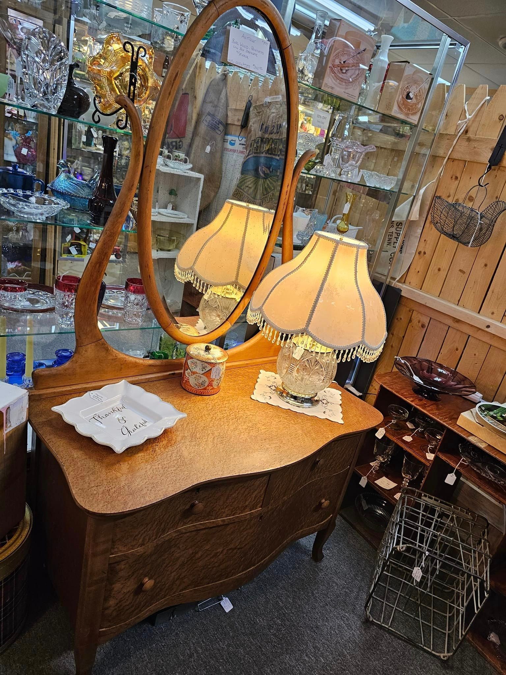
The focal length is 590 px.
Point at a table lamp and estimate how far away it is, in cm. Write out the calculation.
Pixel: (320, 314)
Edges: (295, 404), (340, 235)
Apparent span = √((340 - 295)² + (404 - 235)²) = 175 px
Real span ≈ 47.4 cm
Depth = focal length × real span / apparent span = 590 × 47.4 / 175 = 159.8 cm
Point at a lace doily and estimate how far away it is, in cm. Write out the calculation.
Pixel: (316, 411)
Edges: (255, 386), (341, 412)
Apparent span = √((341 - 255)² + (412 - 386)²) = 90 px
Real span ≈ 27.3 cm
Depth = focal length × real span / apparent span = 590 × 27.3 / 90 = 179.0 cm
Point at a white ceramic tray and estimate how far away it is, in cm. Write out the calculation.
Pixel: (119, 415)
Edges: (51, 408), (185, 416)
Apparent span = √((185 - 51)² + (416 - 408)²) = 134 px
Real span ≈ 32.9 cm
Depth = focal length × real span / apparent span = 590 × 32.9 / 134 = 144.9 cm
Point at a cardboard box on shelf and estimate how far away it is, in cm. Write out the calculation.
Pixel: (343, 60)
Edges: (337, 95), (349, 24)
Apparent span = √((349 - 337)² + (95 - 24)²) = 72 px
Real span ≈ 22.3 cm
Depth = focal length × real span / apparent span = 590 × 22.3 / 72 = 182.7 cm
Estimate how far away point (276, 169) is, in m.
1.687
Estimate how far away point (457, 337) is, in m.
2.294
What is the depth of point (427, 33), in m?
2.038
